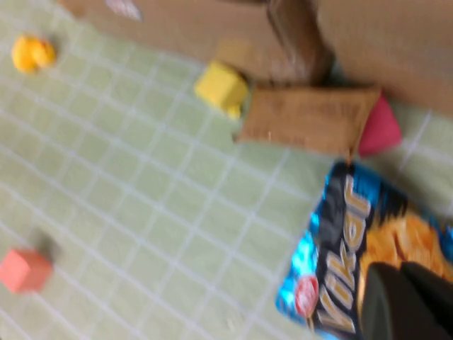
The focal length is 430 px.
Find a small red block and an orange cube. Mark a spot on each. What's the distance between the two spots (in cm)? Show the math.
Small red block: pixel (379, 135), depth ≈ 37.0 cm
Orange cube: pixel (25, 269), depth ≈ 47.8 cm
Gap across the image ≈ 37.8 cm
Depth gap = 47.8 − 37.0 = 10.8 cm
Distance = √(gap across the image² + depth gap²) = √(37.8² + 10.8²) = 39.3 cm
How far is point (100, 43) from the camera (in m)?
0.549
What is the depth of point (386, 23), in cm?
25.5
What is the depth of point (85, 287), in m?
0.474
